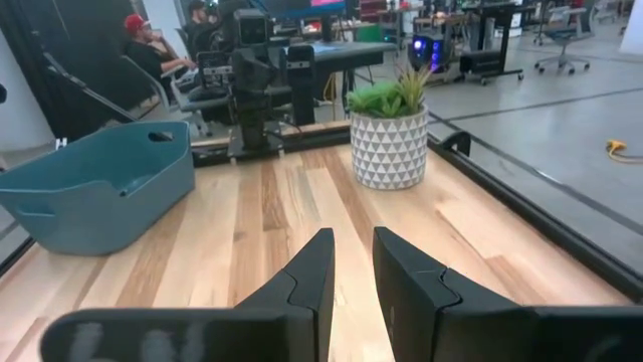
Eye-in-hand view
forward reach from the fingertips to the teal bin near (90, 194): 28.6 cm
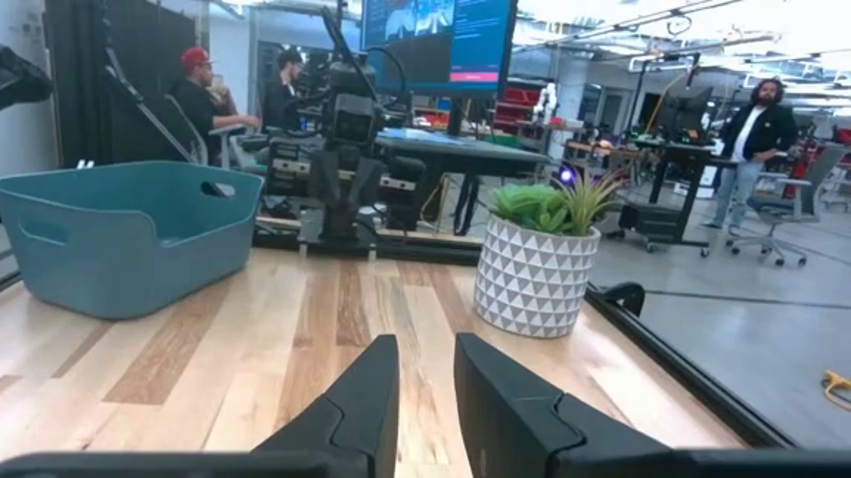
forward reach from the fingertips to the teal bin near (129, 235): 33.0 cm
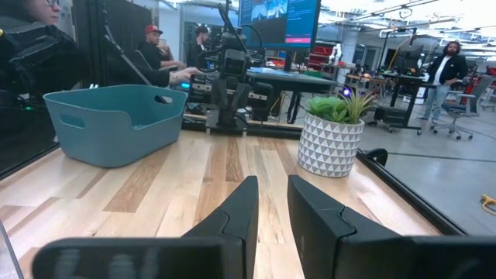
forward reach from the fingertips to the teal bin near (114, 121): 32.7 cm
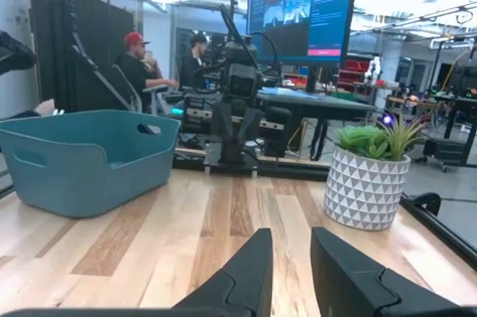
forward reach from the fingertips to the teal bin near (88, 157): 32.9 cm
